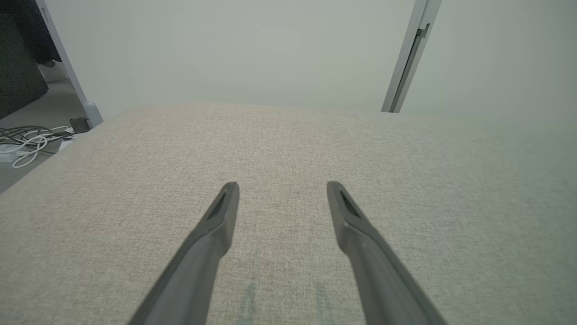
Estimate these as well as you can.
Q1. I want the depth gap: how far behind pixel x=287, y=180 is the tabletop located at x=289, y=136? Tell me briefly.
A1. Something like 79 millimeters.

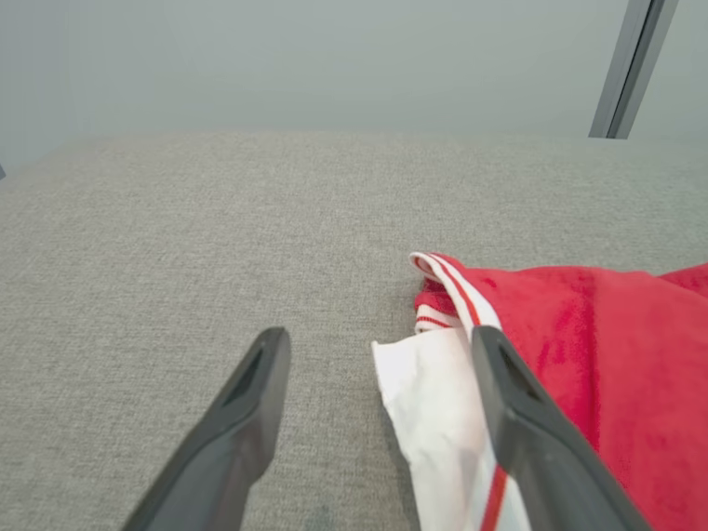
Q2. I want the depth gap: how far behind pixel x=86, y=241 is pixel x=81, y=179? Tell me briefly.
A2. Something like 77 millimeters.

